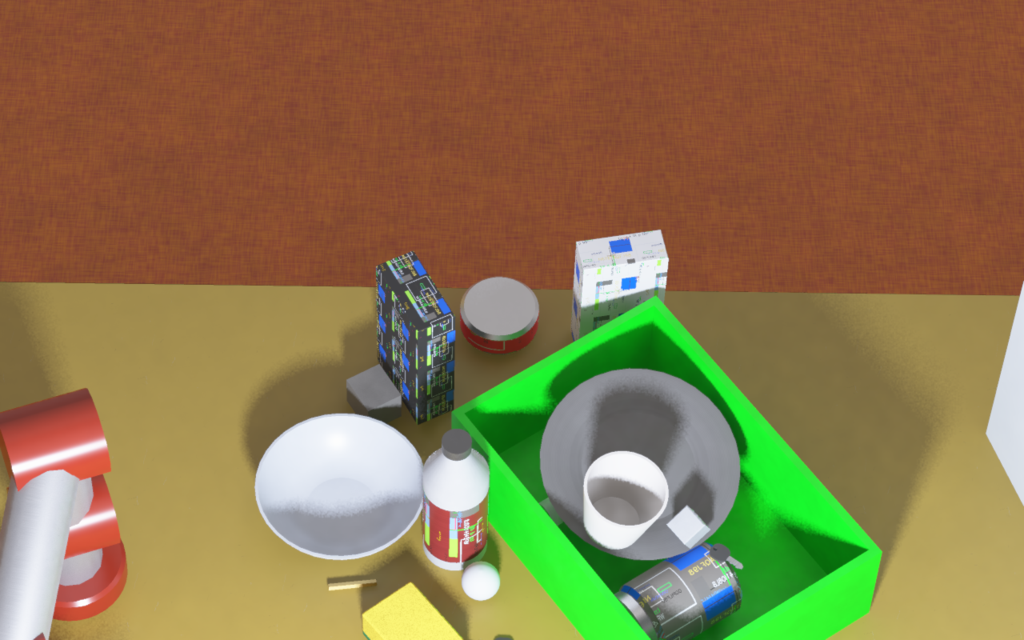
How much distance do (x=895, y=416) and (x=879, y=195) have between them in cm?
120.3

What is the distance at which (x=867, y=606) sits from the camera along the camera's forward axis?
349.7 cm

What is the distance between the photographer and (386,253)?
4.739 meters

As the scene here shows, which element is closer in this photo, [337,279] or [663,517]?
[663,517]

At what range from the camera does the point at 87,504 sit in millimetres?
3371

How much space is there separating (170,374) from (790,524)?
0.682 meters

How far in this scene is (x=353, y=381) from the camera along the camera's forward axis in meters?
3.613

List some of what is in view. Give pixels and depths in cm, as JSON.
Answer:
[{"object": "ball", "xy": [480, 581], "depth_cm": 347.9}, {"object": "jar", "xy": [682, 595], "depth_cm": 342.3}]

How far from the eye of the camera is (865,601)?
11.423 ft

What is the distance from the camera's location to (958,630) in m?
3.502

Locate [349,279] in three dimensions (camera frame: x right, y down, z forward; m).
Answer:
(-0.224, -0.056, 4.711)

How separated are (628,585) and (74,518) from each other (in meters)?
0.558

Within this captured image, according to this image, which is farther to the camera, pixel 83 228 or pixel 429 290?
pixel 83 228

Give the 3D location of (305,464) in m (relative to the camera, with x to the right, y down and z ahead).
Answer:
(-0.217, 0.151, 3.582)

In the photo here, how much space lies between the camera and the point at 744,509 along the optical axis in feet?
11.734

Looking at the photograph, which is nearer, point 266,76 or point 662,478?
point 662,478

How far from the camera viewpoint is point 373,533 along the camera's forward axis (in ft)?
11.635

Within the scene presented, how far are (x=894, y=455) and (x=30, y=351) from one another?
930 millimetres
